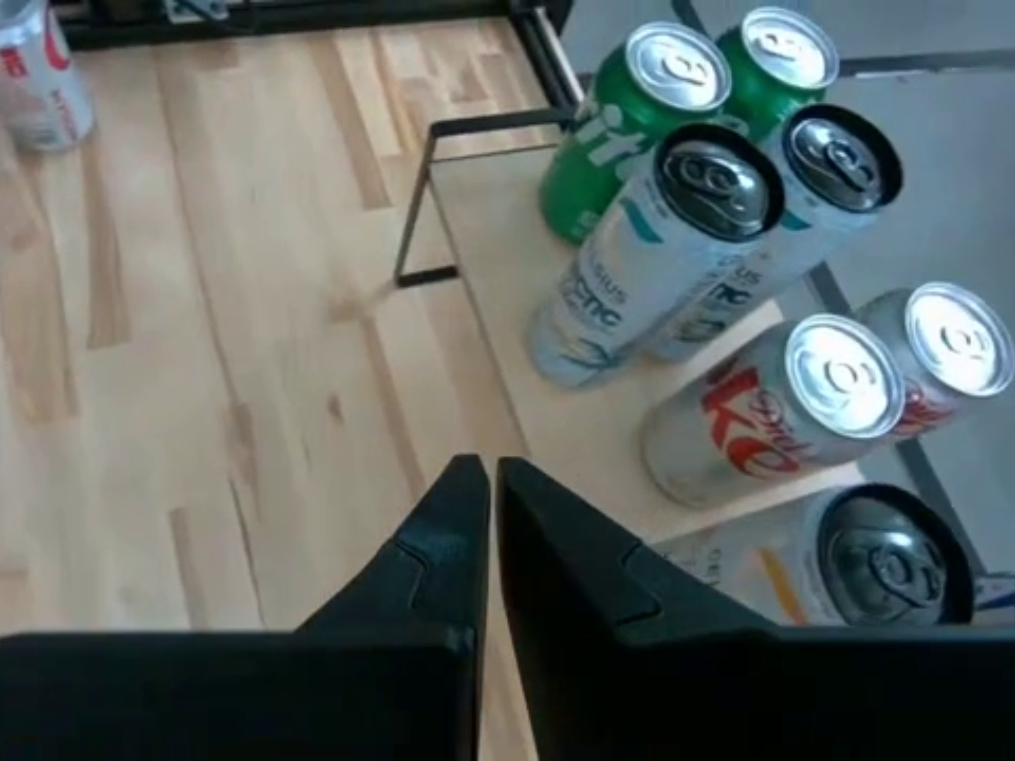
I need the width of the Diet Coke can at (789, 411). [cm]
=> Roughly 6.0 centimetres.
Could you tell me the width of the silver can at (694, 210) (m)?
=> About 0.050 metres.
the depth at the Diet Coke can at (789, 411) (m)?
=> About 0.275 metres.
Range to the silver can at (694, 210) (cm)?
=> Maybe 25.0 centimetres.
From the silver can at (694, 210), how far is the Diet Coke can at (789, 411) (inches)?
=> About 3.6 inches.
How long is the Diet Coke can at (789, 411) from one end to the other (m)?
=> Looks like 0.125 metres.
